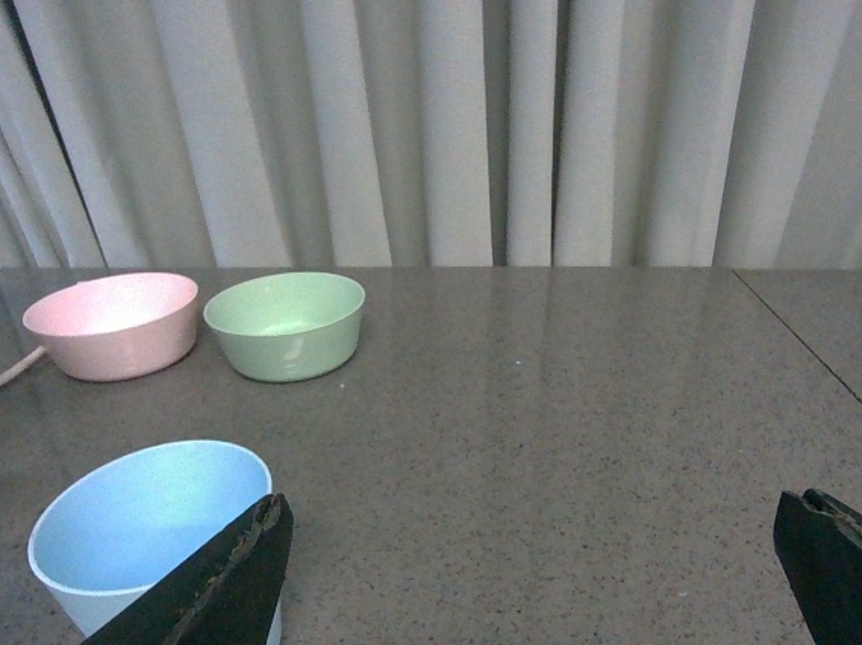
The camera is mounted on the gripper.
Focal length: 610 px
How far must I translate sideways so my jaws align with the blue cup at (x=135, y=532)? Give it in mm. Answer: left: 139 mm
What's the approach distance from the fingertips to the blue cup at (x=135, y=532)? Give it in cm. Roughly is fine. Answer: roughly 10 cm
